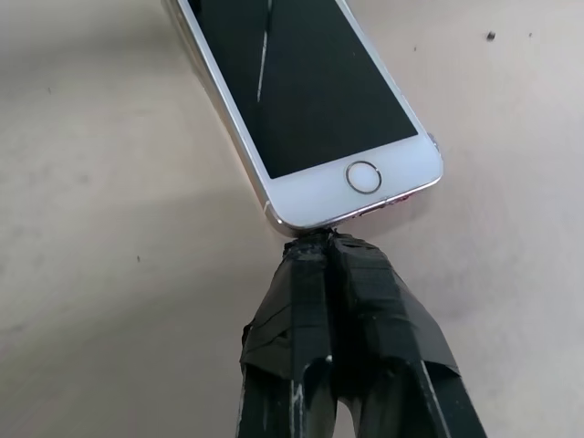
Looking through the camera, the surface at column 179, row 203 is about 10 cm away.
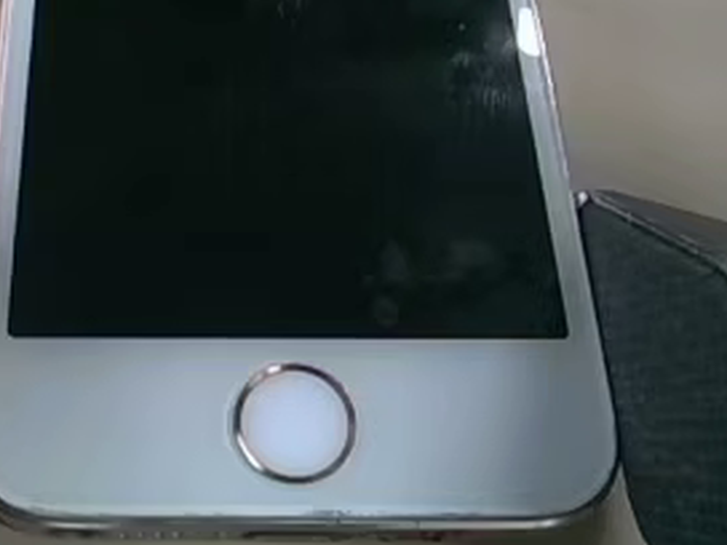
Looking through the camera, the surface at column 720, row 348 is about 8 cm away.
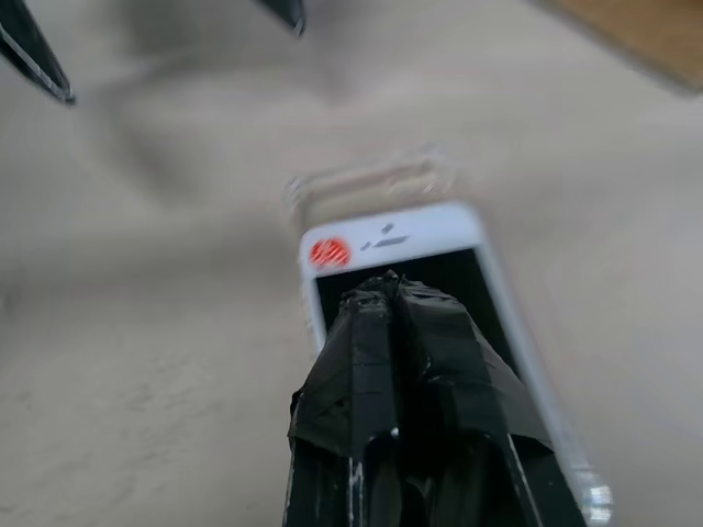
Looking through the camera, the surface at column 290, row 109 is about 16 cm away.
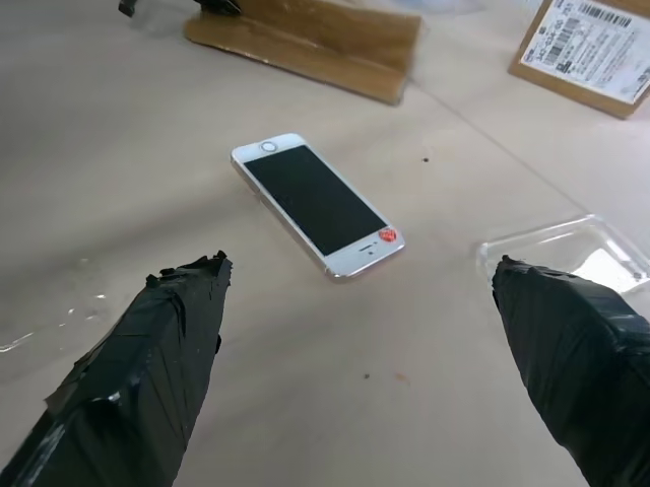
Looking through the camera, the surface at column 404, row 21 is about 36 cm away.
